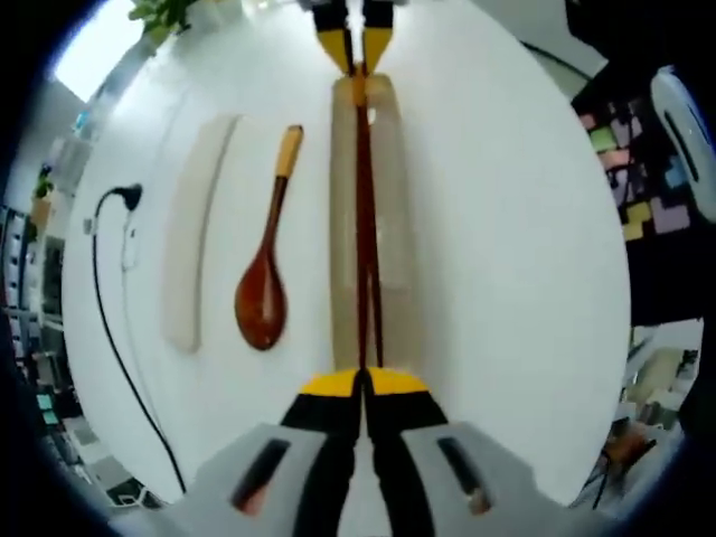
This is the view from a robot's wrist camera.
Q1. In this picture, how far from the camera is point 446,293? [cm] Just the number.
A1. 14.7

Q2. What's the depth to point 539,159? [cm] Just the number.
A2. 15.7

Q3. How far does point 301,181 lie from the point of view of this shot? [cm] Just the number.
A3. 16.5

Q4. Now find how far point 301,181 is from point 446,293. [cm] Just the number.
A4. 13.2

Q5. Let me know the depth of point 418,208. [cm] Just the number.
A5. 15.7

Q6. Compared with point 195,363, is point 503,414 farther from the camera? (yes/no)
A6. No

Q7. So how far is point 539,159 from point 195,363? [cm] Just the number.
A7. 36.2

